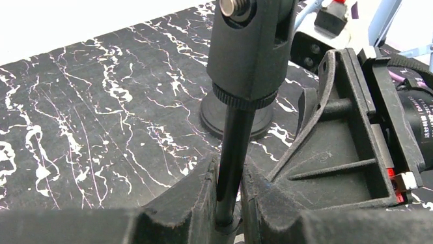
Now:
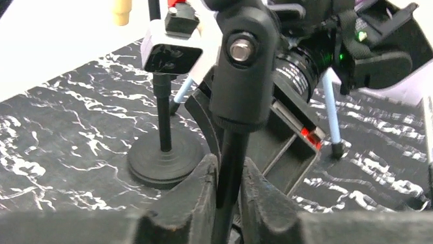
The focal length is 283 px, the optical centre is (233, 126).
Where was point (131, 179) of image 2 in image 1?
[199, 124]
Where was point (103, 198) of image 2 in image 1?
[172, 134]
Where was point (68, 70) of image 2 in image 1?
[169, 13]
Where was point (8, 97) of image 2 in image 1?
[118, 29]
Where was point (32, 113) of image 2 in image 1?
[133, 46]
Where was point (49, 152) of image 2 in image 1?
[138, 84]
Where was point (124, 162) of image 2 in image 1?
[198, 108]
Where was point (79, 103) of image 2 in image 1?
[172, 45]
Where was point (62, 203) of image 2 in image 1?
[138, 130]
